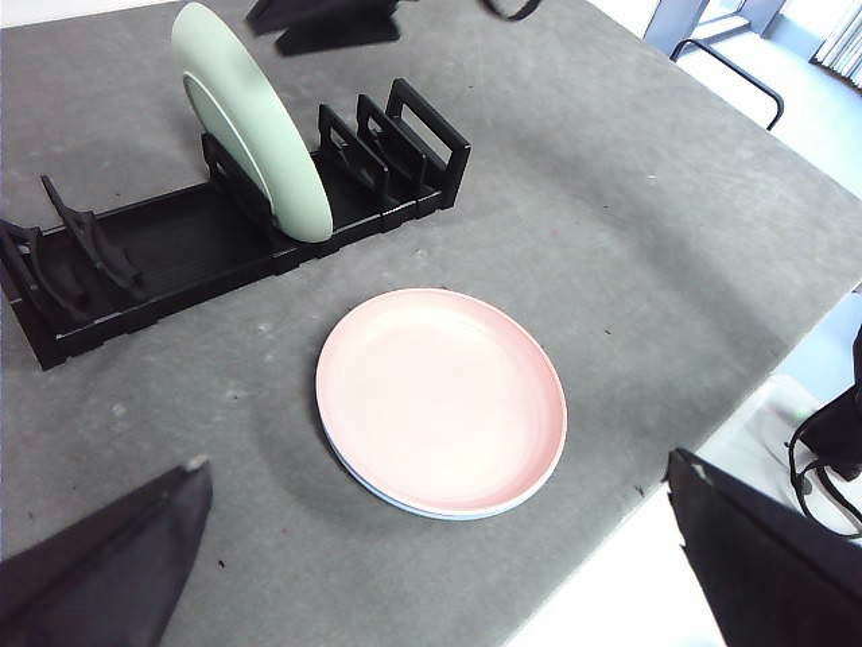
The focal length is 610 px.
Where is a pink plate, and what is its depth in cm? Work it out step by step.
Pixel: (439, 396)
Opposite edges: (315, 405), (566, 405)
Span in pixels = 566 − 315 = 251 px
Real span ≈ 20.1 cm
Depth = focal length × real span ÷ span in pixels = 610 × 20.1 ÷ 251 = 48.8 cm
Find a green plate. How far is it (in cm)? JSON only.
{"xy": [249, 121], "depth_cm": 41.2}
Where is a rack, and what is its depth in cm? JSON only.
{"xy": [135, 250], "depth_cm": 52.5}
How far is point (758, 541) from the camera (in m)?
0.091
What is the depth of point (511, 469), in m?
0.476
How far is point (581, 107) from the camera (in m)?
0.836
